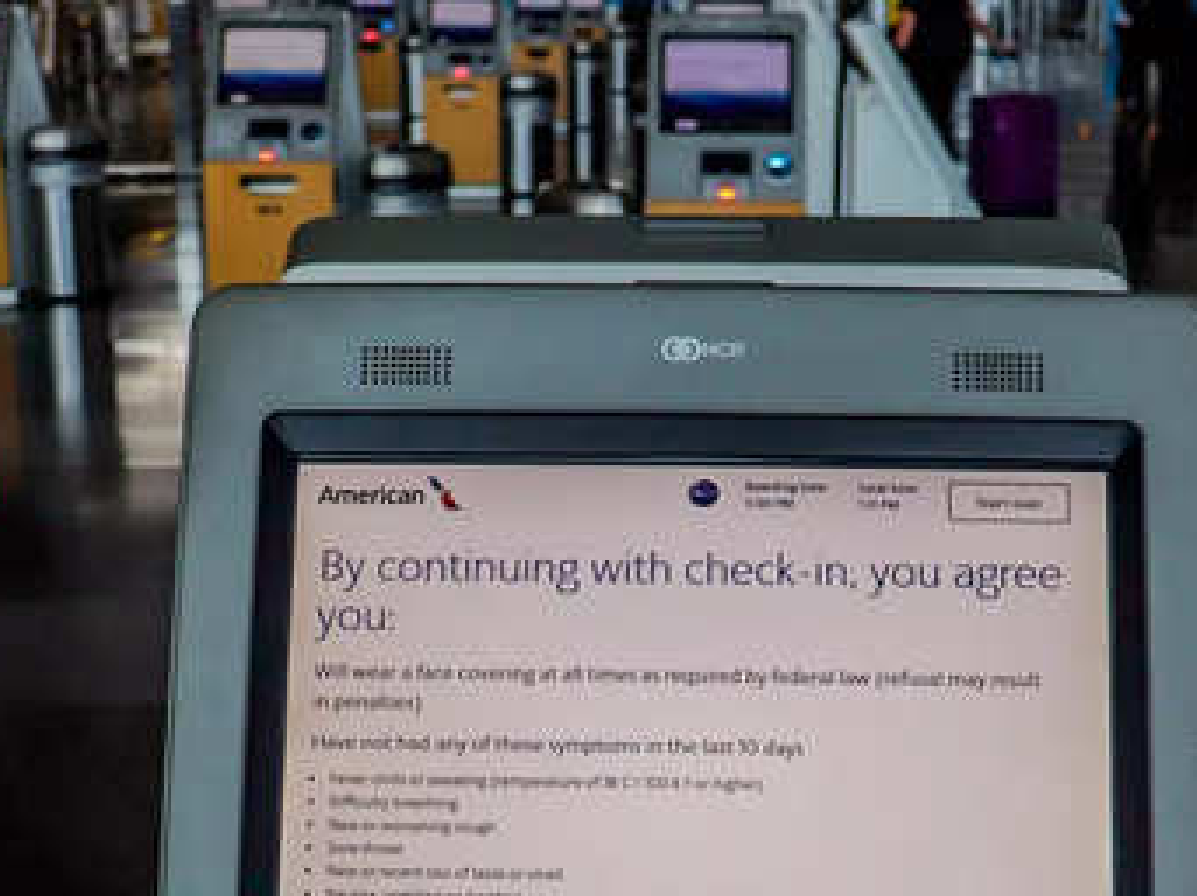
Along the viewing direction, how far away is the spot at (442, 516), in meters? 1.335 m.
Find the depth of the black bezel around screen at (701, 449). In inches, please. The depth is 52.3 in.
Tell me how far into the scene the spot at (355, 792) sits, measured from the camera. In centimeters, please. That's 133.0 cm.
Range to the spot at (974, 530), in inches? 52.3 in or so.
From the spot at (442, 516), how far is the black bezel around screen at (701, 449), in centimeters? The distance is about 9.6 cm.
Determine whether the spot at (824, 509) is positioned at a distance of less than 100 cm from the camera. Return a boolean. false
